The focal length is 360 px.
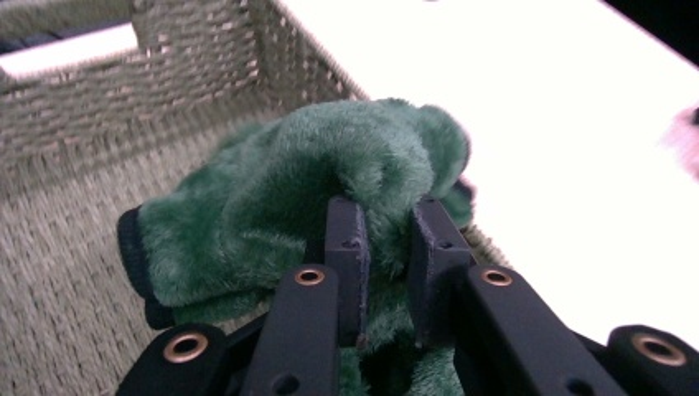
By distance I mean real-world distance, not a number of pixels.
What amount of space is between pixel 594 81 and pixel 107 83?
1.711 ft

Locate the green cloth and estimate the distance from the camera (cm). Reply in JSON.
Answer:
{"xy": [330, 180], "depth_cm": 10.6}

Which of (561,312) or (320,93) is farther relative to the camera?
(561,312)

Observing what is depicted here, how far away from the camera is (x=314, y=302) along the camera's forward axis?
6.4 cm

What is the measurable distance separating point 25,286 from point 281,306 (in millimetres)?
272

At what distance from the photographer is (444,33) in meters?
0.443

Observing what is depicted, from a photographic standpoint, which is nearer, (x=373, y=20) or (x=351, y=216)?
(x=351, y=216)

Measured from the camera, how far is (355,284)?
0.256 feet

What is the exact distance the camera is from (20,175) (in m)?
0.272

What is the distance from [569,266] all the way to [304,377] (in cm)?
33.1

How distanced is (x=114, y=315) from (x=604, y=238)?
407mm

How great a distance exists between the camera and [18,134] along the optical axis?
261 millimetres

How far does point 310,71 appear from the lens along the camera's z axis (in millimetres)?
245

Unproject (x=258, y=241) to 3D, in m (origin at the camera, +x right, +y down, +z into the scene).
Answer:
(-0.031, 0.014, 0.119)

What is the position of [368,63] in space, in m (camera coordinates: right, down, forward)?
(0.021, -0.149, 0.395)

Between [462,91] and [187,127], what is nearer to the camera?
[187,127]

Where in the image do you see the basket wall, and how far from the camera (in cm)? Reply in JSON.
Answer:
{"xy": [75, 91], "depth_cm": 26.0}

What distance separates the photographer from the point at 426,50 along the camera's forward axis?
0.422 metres

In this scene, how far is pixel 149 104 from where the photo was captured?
0.300 meters
